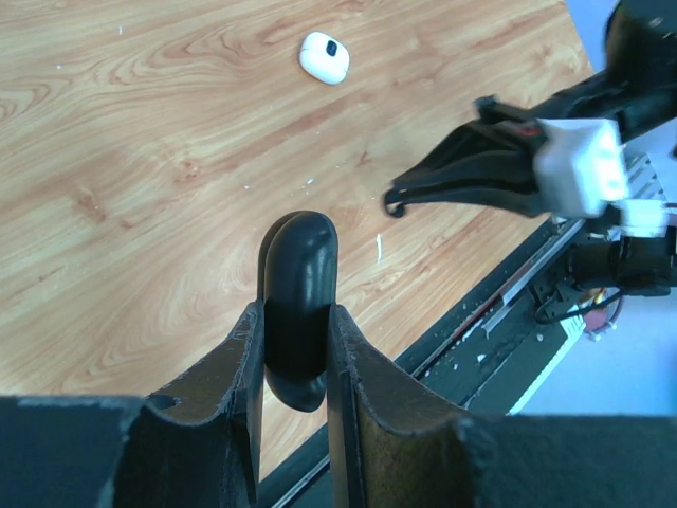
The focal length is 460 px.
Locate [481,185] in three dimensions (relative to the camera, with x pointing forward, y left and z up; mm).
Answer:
(355, -107, 52)

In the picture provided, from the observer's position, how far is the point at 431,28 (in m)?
0.591

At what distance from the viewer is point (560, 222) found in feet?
2.266

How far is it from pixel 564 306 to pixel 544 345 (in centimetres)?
6.5

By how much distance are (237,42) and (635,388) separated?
747 millimetres

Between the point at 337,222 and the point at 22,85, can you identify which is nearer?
the point at 22,85

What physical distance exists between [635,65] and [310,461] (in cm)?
40.9

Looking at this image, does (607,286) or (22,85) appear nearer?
(22,85)

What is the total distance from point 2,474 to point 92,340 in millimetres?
367

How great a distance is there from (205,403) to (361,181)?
44.9cm

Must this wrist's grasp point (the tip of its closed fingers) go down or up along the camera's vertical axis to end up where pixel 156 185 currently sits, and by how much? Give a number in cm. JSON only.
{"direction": "up", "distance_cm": 7.9}

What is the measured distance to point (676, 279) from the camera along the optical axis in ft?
1.832

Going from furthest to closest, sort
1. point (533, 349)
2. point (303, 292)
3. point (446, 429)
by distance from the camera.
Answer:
point (533, 349)
point (303, 292)
point (446, 429)

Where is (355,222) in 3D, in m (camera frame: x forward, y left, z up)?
(0.496, -0.018, 0.033)

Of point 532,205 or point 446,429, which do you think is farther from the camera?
point 532,205

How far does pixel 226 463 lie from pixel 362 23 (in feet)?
1.821

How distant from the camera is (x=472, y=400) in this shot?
1.805ft

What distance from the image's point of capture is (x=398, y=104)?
0.547 metres

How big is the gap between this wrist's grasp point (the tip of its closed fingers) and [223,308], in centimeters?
27.7

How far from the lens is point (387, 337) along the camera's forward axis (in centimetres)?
50.0

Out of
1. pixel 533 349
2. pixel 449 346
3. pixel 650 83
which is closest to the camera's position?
pixel 650 83

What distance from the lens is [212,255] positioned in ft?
1.339

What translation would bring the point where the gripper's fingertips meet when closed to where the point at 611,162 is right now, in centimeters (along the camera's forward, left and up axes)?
(11.9, -16.6, 7.0)

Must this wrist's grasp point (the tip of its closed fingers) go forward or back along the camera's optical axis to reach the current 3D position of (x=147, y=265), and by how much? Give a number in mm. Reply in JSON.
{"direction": "forward", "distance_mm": 229}

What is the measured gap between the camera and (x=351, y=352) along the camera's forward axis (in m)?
0.102

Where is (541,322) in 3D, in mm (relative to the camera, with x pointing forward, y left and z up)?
(627, -267, -91)

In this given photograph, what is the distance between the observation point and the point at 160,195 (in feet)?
1.278
